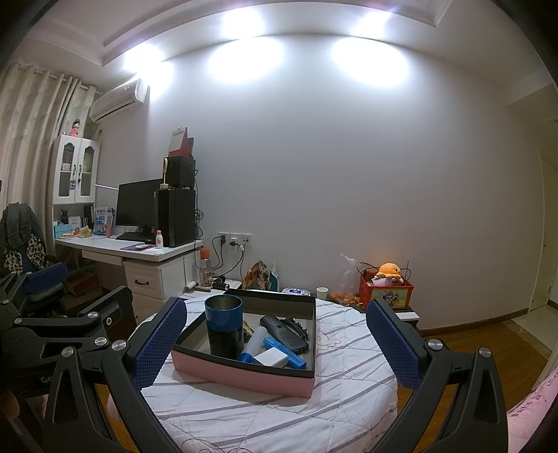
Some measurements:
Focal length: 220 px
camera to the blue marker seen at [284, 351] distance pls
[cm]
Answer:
Roughly 35.7 cm from the viewpoint.
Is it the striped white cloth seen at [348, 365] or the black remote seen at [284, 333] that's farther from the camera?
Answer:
The black remote is the more distant one.
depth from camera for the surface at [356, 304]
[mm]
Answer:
I'd say 1267 mm.
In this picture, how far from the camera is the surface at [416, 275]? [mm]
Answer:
Roughly 1325 mm from the viewpoint.
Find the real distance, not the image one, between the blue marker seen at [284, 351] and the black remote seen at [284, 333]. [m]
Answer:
Around 0.065 m.
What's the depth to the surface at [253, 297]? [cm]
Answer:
That's 54.0 cm.
